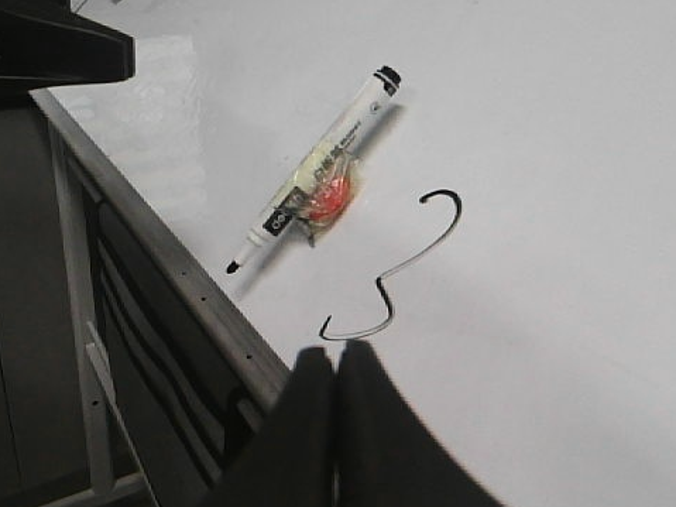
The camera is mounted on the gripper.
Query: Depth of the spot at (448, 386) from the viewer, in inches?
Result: 10.7 in
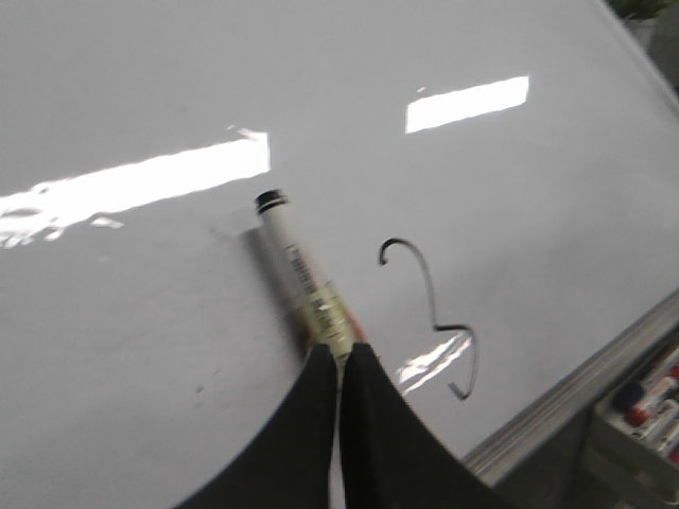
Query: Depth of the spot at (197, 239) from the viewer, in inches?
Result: 9.5 in
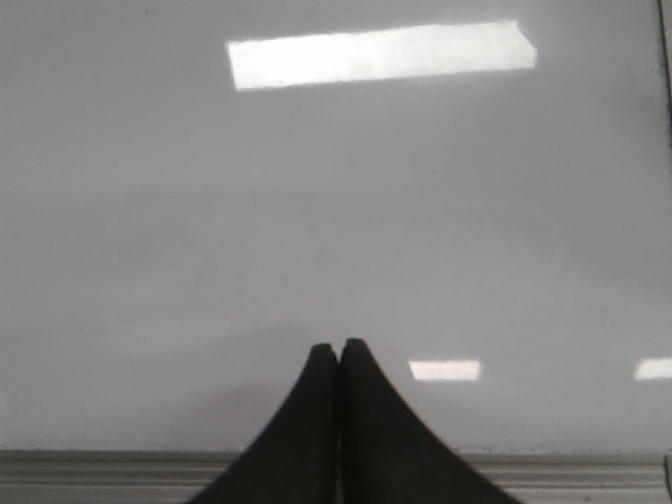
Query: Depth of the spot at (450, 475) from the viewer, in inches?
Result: 2.6 in
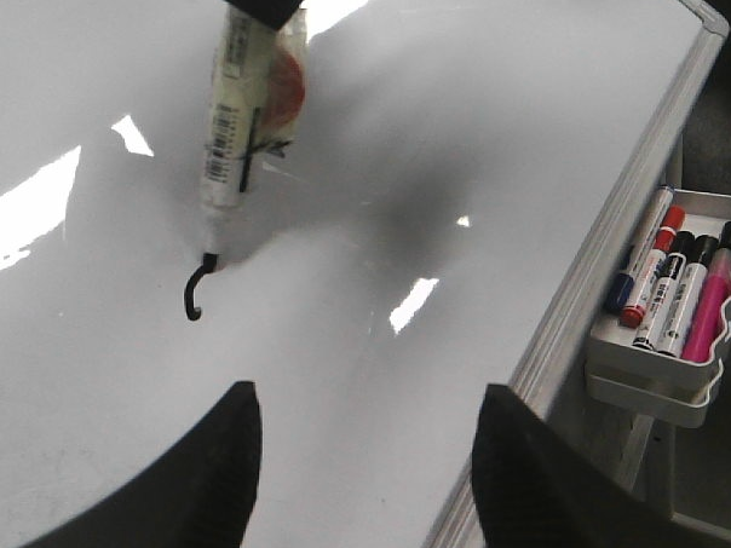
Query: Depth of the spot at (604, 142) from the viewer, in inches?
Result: 13.1 in
